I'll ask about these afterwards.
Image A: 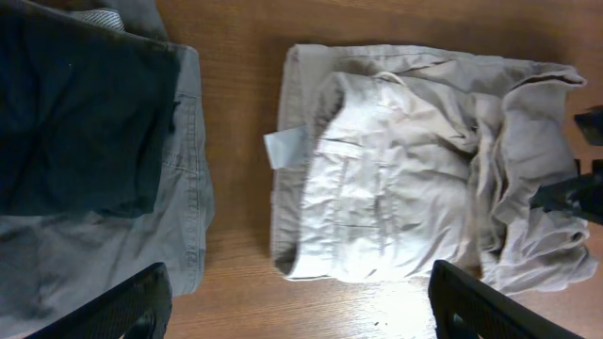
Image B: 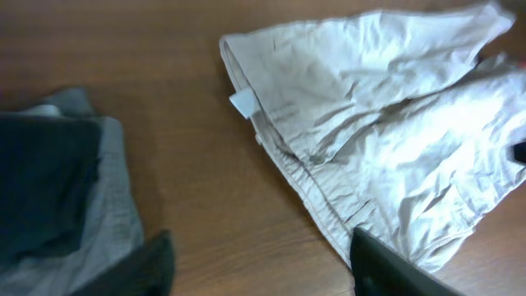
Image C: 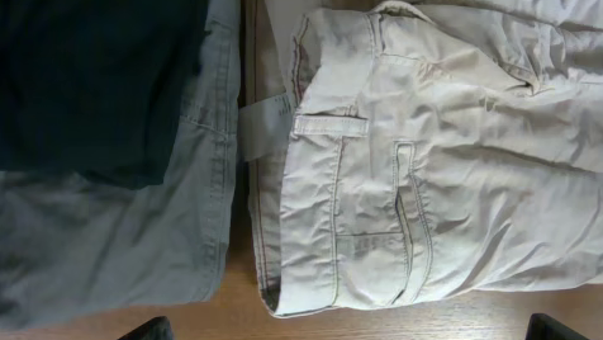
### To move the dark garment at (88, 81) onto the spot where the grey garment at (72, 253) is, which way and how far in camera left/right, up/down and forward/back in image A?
3 cm to the left, 12 cm down and 2 cm forward.

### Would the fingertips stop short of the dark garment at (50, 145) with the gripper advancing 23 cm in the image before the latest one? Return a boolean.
False

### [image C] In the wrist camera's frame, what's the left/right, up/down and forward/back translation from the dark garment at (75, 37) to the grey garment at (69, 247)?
3 cm to the left, 10 cm down and 3 cm forward.

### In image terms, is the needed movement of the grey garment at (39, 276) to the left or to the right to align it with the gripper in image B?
Right.

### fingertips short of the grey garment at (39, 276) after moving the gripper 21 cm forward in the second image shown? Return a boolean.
False

